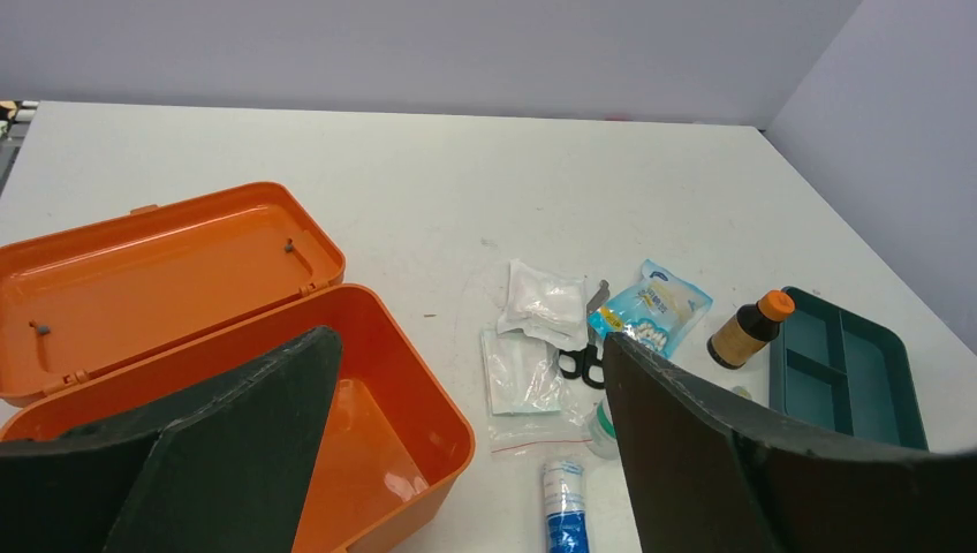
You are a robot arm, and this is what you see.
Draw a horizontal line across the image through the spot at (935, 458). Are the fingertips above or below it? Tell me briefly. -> The fingertips appear above the spot at (935, 458) in the image.
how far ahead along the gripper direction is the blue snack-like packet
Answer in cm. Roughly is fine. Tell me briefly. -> 25 cm or so.
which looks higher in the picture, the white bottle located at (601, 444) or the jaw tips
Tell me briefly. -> In the picture, the jaw tips appear higher than the white bottle located at (601, 444).
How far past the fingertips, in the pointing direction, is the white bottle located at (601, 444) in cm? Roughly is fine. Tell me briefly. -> About 9 cm.
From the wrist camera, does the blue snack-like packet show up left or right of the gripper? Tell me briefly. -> For the blue snack-like packet, it's right.
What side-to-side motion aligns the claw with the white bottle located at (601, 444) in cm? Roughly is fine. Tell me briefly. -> Best guess: 11 cm right.
